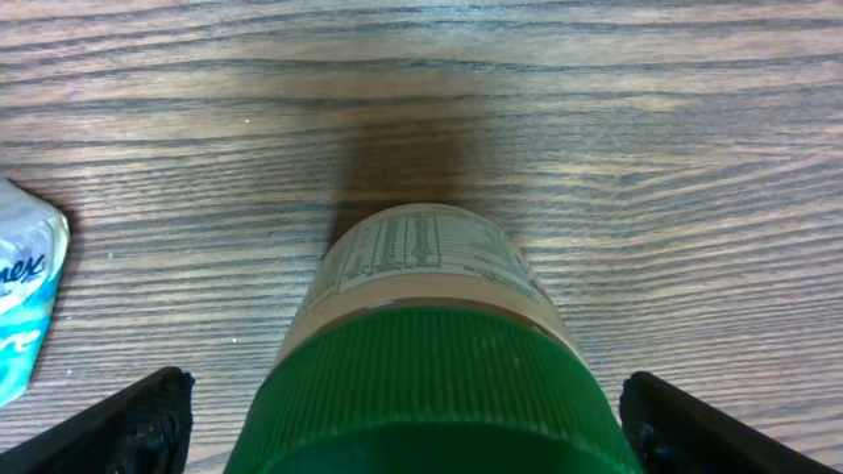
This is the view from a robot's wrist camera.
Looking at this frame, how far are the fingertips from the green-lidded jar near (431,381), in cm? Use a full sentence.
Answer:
The distance from the fingertips to the green-lidded jar near (431,381) is 4.3 centimetres.
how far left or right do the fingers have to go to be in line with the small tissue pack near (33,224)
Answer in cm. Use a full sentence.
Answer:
The side offset from the fingertips to the small tissue pack near (33,224) works out to 10.2 centimetres left.
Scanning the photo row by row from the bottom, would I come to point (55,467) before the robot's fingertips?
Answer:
Yes.
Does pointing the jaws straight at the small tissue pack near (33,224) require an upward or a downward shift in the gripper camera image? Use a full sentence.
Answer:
Going by the hand-eye camera, the hand must shift toward the small tissue pack near (33,224) up.
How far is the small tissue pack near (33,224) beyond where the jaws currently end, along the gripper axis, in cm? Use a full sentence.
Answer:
Counting only the direction the gripper points, the small tissue pack near (33,224) is ahead of the jaw tips by 3.1 centimetres.
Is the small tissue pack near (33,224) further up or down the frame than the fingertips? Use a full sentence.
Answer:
The small tissue pack near (33,224) is further up in the frame.
